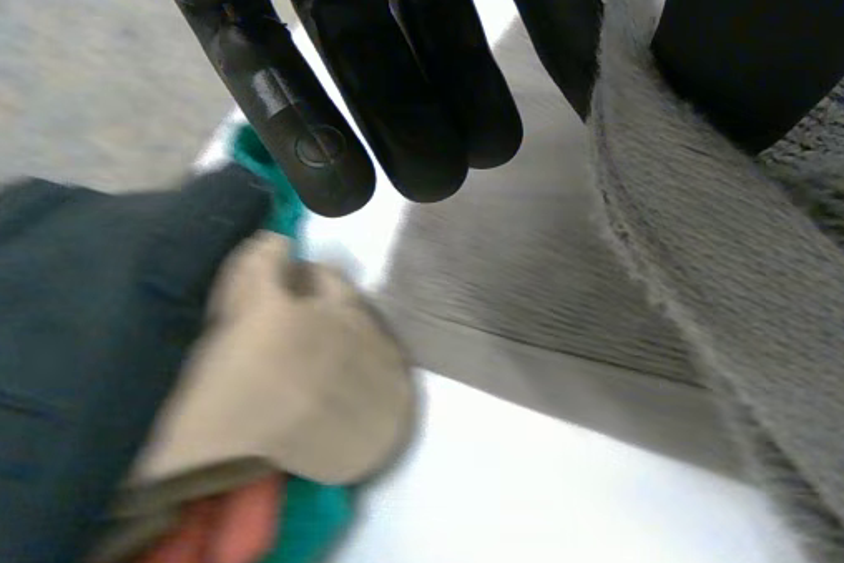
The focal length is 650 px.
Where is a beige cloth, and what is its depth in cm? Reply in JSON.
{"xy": [294, 384], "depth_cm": 18.9}
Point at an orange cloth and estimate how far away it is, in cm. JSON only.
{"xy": [225, 533], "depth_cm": 19.6}
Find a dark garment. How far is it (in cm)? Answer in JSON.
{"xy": [88, 281], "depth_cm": 20.8}
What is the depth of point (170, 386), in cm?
18.2
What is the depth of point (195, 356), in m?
0.192
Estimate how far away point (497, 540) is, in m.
0.183
